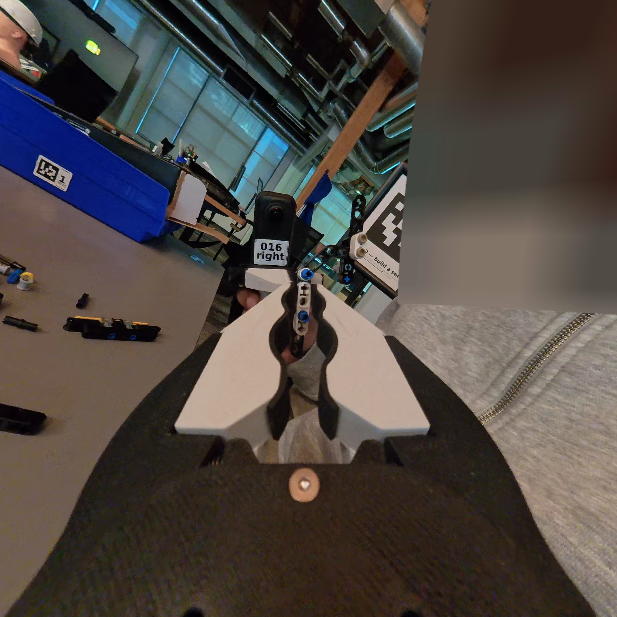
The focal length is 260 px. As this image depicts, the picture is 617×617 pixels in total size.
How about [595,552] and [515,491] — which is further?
[595,552]

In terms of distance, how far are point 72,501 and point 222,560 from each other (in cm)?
12.7

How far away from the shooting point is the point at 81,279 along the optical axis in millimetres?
255

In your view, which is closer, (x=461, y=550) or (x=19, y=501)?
(x=461, y=550)

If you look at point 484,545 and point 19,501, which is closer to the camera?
point 484,545

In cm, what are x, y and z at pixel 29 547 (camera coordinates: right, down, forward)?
(-10.5, 9.0, 9.8)

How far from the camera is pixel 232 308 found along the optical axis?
30.6 cm

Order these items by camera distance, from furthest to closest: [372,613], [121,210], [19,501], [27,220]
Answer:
[121,210] > [27,220] > [19,501] > [372,613]

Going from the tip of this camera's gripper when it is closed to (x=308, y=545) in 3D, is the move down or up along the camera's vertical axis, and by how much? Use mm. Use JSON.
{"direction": "down", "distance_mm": 54}

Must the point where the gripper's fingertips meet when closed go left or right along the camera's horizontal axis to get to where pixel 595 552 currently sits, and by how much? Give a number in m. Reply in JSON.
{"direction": "right", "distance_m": 0.112}

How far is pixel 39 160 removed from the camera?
1.188 feet

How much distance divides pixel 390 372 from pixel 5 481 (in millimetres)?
164

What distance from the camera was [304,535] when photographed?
4.4 centimetres

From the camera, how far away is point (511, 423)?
156 mm

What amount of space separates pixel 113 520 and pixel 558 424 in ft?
0.635

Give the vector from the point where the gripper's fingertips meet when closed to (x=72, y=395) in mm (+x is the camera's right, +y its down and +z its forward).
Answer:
(-142, 66, 3)

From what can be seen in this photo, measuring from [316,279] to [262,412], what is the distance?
126mm

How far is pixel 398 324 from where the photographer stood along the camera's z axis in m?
0.273

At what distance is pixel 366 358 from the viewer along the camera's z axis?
0.277 feet

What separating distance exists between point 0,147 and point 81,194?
97mm

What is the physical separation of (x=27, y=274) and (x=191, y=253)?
1.239ft

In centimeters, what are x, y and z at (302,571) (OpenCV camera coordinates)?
(-0.1, 4.1, 4.0)

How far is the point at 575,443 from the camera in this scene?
0.420ft

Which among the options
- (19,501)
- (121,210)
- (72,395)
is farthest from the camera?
(121,210)

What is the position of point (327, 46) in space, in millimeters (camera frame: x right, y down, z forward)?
(237, -3305, 3264)

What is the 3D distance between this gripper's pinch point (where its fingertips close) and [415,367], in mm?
85

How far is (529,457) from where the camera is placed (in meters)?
0.138
